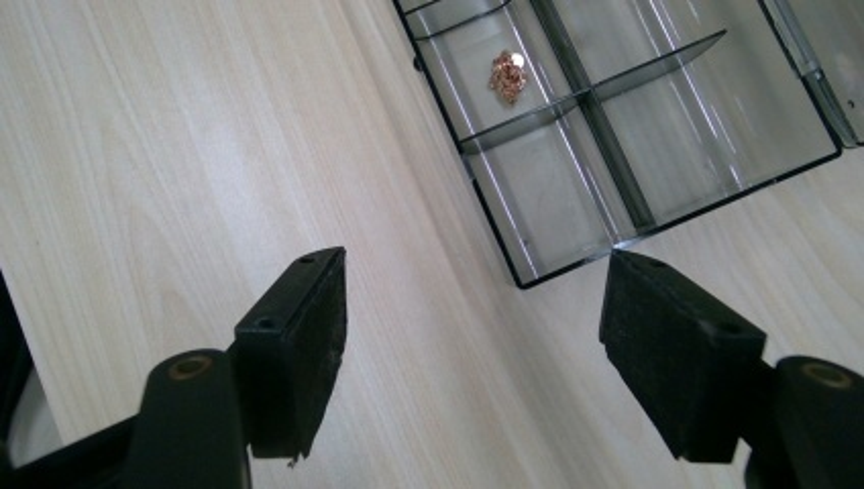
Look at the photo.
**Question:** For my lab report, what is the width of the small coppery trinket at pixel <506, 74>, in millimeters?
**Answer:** 16 mm

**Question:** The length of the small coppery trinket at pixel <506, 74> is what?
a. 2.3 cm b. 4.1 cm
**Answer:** a

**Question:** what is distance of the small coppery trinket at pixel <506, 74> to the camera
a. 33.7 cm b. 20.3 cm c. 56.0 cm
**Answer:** b

